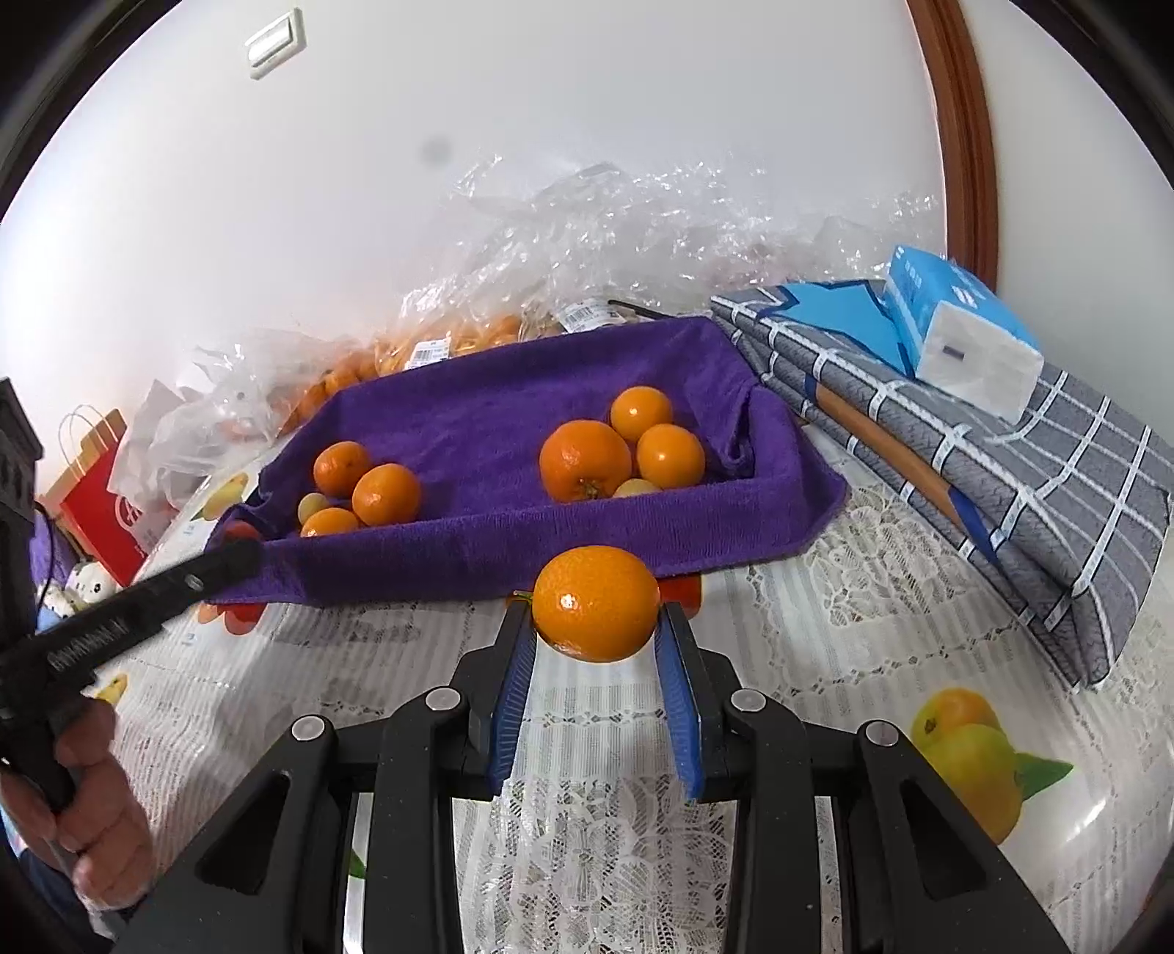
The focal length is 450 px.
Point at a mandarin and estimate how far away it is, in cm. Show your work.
Location: (670, 459)
Opposite edges: (636, 456), (704, 456)
Size in pixels = 704 - 636 = 68 px
Actual size ~ 3.1 cm
Distance = focal length * actual size / size in pixels = 450 * 3.1 / 68 = 20.5 cm
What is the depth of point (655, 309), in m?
0.36
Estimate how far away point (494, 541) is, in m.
0.18
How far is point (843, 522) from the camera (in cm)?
18.5
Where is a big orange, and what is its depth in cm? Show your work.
Location: (596, 601)
Opposite edges: (532, 604), (659, 604)
Size in pixels = 659 - 532 = 127 px
Actual size ~ 3.2 cm
Distance = focal length * actual size / size in pixels = 450 * 3.2 / 127 = 11.3 cm
